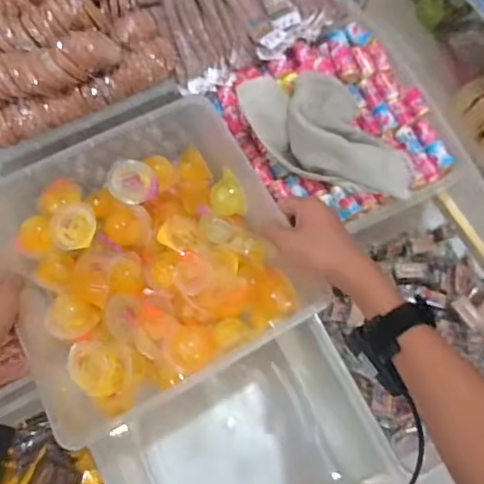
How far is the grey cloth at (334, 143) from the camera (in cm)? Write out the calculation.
Opposite edges: (237, 87), (410, 195)
True span ≈ 26.4 cm
Apparent span = √((410 − 237)² + (195 − 87)²) = 204 px
Focal length ≈ 520 px
Depth = focal length × true span ÷ apparent span = 520 × 26.4 ÷ 204 = 67.3 cm
